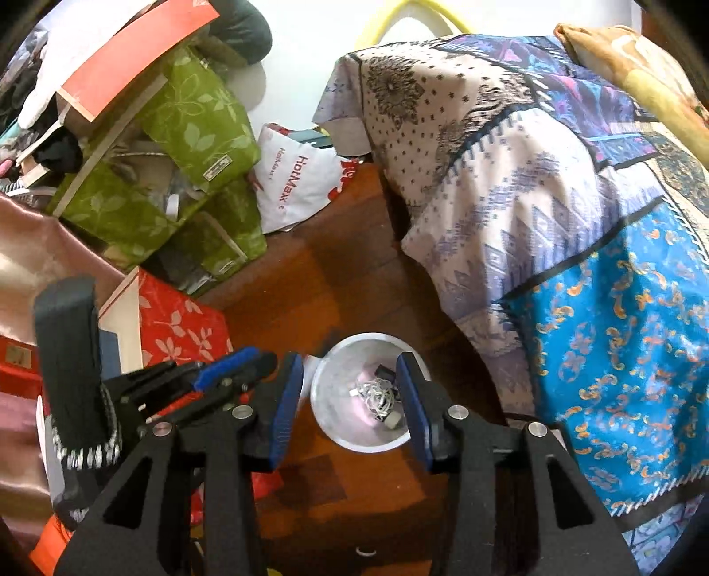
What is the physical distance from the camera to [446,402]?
83 millimetres

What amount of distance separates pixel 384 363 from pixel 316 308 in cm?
24.2

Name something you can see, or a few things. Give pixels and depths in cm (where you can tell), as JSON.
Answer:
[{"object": "red floral box", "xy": [177, 324], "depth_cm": 52.2}, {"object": "tangled white cord", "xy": [377, 397]}, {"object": "bin", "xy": [368, 445], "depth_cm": 36.2}, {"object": "white HotMax bag", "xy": [297, 182], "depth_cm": 71.2}]

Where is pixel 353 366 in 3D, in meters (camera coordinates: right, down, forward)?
(0.015, 0.140, 0.513)

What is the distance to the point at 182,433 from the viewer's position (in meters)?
0.068

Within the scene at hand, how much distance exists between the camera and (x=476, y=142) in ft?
0.528

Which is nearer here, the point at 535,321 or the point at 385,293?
the point at 535,321

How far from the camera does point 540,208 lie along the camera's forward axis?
0.149 meters

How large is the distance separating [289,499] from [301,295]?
0.539 meters

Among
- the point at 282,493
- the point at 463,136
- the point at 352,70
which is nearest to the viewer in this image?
the point at 463,136

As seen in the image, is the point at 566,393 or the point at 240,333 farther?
the point at 240,333

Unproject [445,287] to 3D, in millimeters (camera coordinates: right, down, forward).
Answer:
(97, -6, 255)

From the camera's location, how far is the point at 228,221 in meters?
0.669

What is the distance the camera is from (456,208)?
0.200m

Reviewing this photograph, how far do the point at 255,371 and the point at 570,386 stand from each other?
0.227 metres

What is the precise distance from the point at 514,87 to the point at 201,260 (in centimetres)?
80.2

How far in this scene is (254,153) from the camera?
1.525ft

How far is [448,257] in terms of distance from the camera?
0.760 ft
